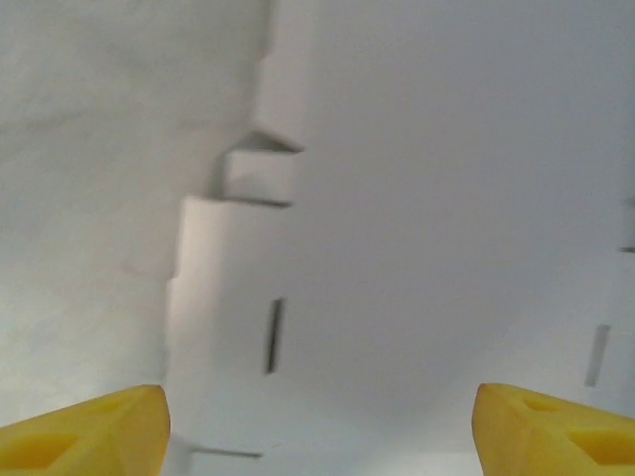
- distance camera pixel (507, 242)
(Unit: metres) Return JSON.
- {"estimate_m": 0.261}
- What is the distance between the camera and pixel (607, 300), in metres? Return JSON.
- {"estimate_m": 0.276}
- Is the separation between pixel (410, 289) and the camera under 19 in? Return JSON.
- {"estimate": true}
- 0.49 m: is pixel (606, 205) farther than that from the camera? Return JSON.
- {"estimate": false}
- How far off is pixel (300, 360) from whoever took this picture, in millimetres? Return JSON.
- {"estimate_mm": 244}
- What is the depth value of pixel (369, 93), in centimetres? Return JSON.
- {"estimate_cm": 24.1}
